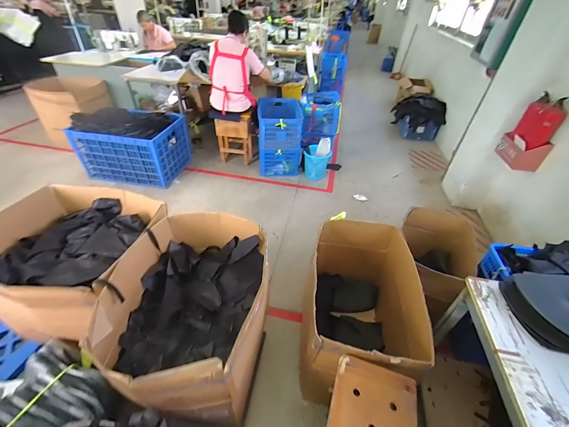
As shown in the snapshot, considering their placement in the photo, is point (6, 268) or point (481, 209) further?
point (481, 209)

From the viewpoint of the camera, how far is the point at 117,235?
1.17m

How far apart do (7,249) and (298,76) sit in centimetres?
241.5

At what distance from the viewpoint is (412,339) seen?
109.3 centimetres

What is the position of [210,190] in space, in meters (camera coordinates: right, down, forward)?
(-0.711, -0.219, 2.524)

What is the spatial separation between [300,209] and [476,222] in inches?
61.98

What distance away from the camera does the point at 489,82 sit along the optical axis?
207.5 centimetres

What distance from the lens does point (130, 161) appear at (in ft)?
7.39

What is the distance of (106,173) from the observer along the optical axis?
233.0 centimetres

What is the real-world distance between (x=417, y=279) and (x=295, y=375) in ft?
2.43

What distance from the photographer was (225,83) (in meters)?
2.17

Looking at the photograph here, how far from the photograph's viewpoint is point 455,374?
121.2cm

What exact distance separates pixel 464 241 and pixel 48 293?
191.5 cm

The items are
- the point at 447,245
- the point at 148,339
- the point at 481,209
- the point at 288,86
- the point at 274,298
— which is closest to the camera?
the point at 148,339

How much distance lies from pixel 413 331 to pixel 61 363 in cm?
139.2

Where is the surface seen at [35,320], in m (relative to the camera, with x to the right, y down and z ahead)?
(-0.972, 0.420, 1.034)

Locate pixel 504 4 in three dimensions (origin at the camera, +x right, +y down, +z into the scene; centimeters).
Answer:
(159.6, -151.5, 192.0)

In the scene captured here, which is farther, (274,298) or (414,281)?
(274,298)

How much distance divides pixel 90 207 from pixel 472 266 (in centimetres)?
204.7

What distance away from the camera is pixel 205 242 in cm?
131.3

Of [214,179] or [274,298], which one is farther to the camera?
[214,179]

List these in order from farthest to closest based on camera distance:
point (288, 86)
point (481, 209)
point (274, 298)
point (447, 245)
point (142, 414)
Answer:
point (288, 86) → point (481, 209) → point (274, 298) → point (447, 245) → point (142, 414)

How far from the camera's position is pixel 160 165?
2.30 meters
